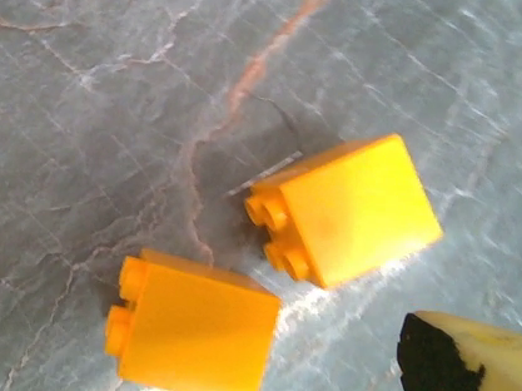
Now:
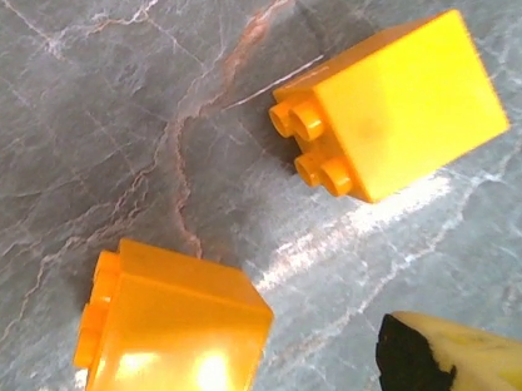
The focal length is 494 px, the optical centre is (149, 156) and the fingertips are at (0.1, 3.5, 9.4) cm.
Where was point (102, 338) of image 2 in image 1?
[130, 326]
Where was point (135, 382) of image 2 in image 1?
[162, 364]
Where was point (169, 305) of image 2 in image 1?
[191, 293]
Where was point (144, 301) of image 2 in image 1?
[168, 290]
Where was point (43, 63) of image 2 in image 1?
[76, 95]
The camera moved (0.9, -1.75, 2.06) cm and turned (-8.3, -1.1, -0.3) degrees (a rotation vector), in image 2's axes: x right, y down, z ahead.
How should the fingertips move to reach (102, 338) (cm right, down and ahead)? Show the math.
In image 1: (130, 326)
Lens distortion: small
With the camera's turn undone = (130, 326) rotated by (8.3, 1.1, 0.3) degrees = (139, 249)
Shift in y = 249 − 338 = -89 px
Pixels from centre = 249 − 156 = 93 px
Depth = (focal length × move down − pixels from centre × move ahead) ÷ shift = (494 × (-1.75) − 93 × 2.06) ÷ (-89) = (-864.5 − 191.58) ÷ (-89) = -1056.08 ÷ (-89) = 11.9 cm
Right of the camera = (x − centre x) × depth ÷ focal length = (102 − 149) × 11.9 ÷ 494 = -1.1 cm
Down from the camera = (y − centre y) × depth ÷ focal length = (338 − 156) × 11.9 ÷ 494 = 4.4 cm
Offset = (right, down, depth) − fingertips = (-1.1, 4.4, 11.9) − (0.1, 3.5, 9.4) = (-1.2, 0.9, 2.5) cm
Between the fingers? no
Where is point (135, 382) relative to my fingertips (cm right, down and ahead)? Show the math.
In image 1: (162, 364)
Lens distortion: small
With the camera's turn undone = (162, 364) rotated by (8.3, 1.1, 0.3) degrees = (170, 284)
Shift in y = 284 − 382 = -98 px
Pixels from centre = 284 − 156 = 128 px
Depth = (focal length × move down − pixels from centre × move ahead) ÷ shift = (494 × (-1.75) − 128 × 2.06) ÷ (-98) = (-864.5 − 263.68) ÷ (-98) = -1128.18 ÷ (-98) = 11.5 cm
Right of the camera = (x − centre x) × depth ÷ focal length = (135 − 149) × 11.5 ÷ 494 = -0.3 cm
Down from the camera = (y − centre y) × depth ÷ focal length = (382 − 156) × 11.5 ÷ 494 = 5.3 cm
Offset = (right, down, depth) − fingertips = (-0.3, 5.3, 11.5) − (0.1, 3.5, 9.4) = (-0.4, 1.8, 2.1) cm
Between the fingers? no
